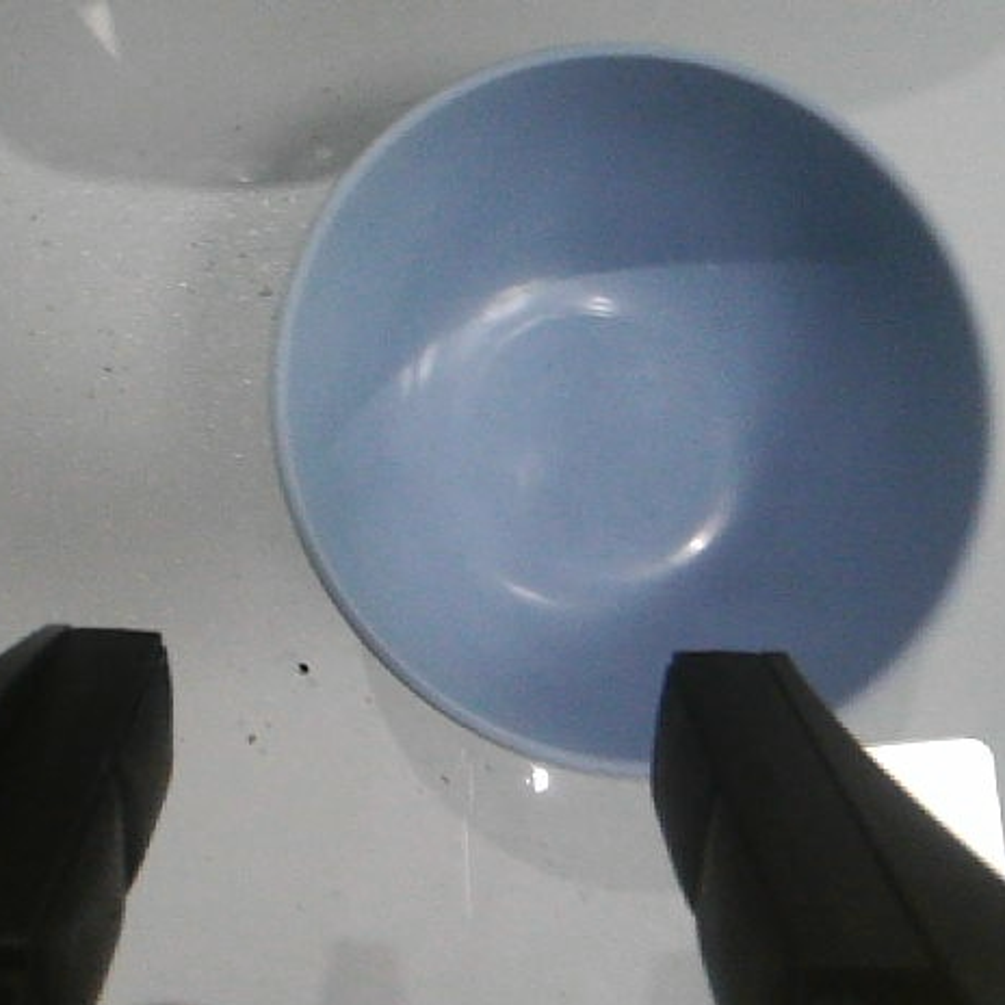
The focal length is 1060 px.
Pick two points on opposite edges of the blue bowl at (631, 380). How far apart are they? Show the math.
True size ≈ 13.4 cm
Edges: (296, 520), (953, 280)
Size in the image = sqrt((953 - 296)^2 + (520 - 280)^2) = 699 px
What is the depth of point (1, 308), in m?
0.260
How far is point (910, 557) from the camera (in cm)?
20.4
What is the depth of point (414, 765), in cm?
25.1
